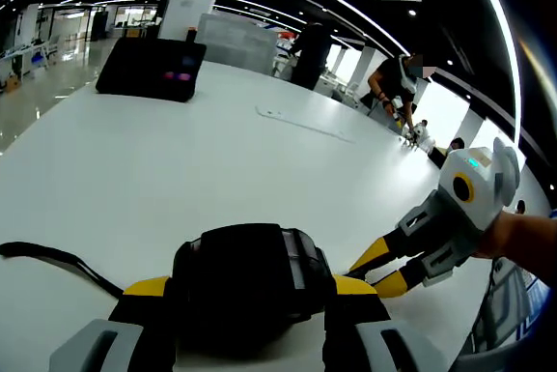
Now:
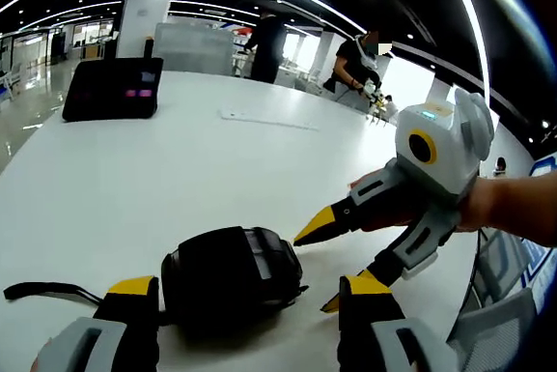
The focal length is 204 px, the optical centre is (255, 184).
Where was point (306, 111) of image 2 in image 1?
[342, 122]
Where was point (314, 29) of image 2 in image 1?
[356, 42]
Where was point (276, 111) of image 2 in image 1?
[313, 117]
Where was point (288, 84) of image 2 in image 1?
[326, 93]
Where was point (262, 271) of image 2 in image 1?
[295, 279]
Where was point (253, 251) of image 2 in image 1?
[289, 254]
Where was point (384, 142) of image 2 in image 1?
[414, 166]
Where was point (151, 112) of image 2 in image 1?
[187, 97]
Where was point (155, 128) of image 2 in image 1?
[190, 114]
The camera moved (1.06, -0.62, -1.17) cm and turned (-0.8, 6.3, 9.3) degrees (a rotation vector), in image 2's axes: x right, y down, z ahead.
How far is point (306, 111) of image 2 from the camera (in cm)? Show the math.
Match in image 1: (342, 122)
Lens distortion: too large to triangulate
Depth by eye: about 74.3 cm
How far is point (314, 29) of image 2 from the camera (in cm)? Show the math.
Match in image 1: (356, 42)
Lens distortion: too large to triangulate
Depth by eye: about 481.5 cm
